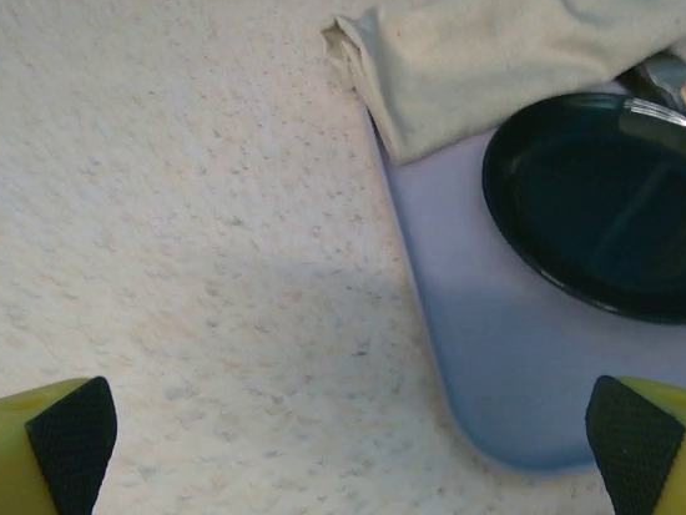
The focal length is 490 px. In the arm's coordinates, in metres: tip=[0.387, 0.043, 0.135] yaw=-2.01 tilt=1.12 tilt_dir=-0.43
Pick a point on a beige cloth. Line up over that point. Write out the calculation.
Beige cloth: pixel (505, 40)
Spot straight below the gripper: (358, 501)
Error right in the picture ≈ 0.102 m
Error up in the picture ≈ 0.257 m
Picture right, in the arm's axes = (cos(yaw), sin(yaw)) = (cos(-2.01), sin(-2.01)) = (-0.425, -0.905)
Picture up, in the arm's axes = (-sin(yaw), cos(yaw)) = (0.905, -0.425)
Move = error right × picture right + error up × picture up = 0.102 × (-0.425, -0.905) + 0.257 × (0.905, -0.425) = (0.189, -0.202) m
New position = tip + move = (0.387, 0.043) + (0.189, -0.202) = (0.576, -0.159) m
Length of the move = √(0.189² + (-0.202)²) = 0.277 m
Lined up before moving (within 0.02 m)? 0.277 ≥ 0.02, so no
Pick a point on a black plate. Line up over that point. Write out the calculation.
Black plate: pixel (616, 203)
Spot straight below the gripper: (358, 501)
Error right in the picture ≈ 0.136 m
Error up in the picture ≈ 0.130 m
Picture right, in the arm's axes = (cos(yaw), sin(yaw)) = (cos(-2.01), sin(-2.01)) = (-0.425, -0.905)
Picture up, in the arm's axes = (-sin(yaw), cos(yaw)) = (0.905, -0.425)
Move = error right × picture right + error up × picture up = 0.136 × (-0.425, -0.905) + 0.130 × (0.905, -0.425) = (0.060, -0.178) m
New position = tip + move = (0.387, 0.043) + (0.060, -0.178) = (0.447, -0.135) m
Length of the move = √(0.060² + (-0.178)²) = 0.188 m
Lined up before moving (within 0.02 m)? 0.188 ≥ 0.02, so no
